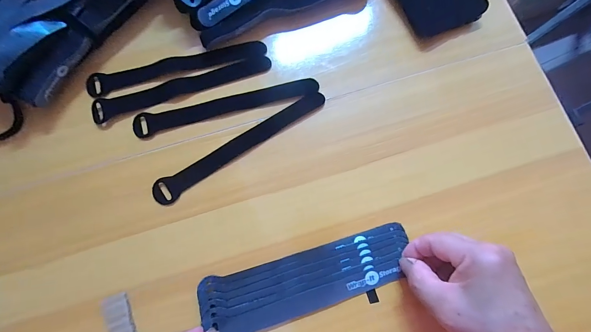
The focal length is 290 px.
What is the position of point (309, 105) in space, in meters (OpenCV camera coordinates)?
(0.015, -0.065, 0.312)

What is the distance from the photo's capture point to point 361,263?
0.890 feet

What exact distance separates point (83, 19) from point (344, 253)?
347 mm

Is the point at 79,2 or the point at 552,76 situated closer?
the point at 79,2

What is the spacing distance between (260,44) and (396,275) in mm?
276

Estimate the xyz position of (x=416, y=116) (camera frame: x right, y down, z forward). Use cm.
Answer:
(13.1, -5.3, 31.7)

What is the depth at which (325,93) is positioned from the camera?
0.314 meters

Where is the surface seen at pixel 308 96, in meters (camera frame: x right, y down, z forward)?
(0.014, -0.075, 0.314)

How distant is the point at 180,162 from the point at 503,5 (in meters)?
0.396

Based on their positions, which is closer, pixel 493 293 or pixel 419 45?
pixel 493 293

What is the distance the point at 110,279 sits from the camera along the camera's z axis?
328 millimetres

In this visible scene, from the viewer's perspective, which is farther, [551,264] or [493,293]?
[551,264]

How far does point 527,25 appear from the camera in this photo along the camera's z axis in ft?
2.867

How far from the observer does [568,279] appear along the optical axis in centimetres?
27.9

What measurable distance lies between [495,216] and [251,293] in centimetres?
25.6

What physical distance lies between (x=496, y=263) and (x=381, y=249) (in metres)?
0.092

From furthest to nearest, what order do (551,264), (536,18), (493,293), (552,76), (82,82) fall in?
1. (552,76)
2. (536,18)
3. (82,82)
4. (551,264)
5. (493,293)

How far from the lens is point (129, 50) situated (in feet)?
1.075

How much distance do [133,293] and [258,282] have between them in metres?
0.138

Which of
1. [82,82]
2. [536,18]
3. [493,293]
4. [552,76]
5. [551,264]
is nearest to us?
[493,293]

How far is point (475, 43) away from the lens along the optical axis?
1.075 feet

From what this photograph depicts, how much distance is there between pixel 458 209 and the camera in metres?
0.303

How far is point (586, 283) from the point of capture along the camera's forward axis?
27.8 cm
